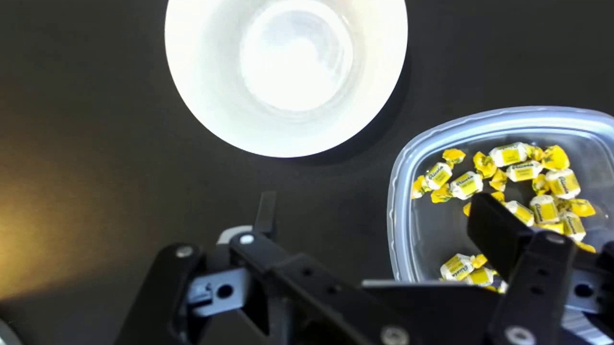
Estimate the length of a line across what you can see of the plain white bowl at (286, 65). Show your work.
Real size: about 15.5 cm
Opposite edges: (173, 78), (397, 78)
Apparent size = 397 - 173 = 224 px
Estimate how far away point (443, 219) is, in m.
0.30
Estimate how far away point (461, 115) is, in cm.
29.4
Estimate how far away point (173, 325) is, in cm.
8.1
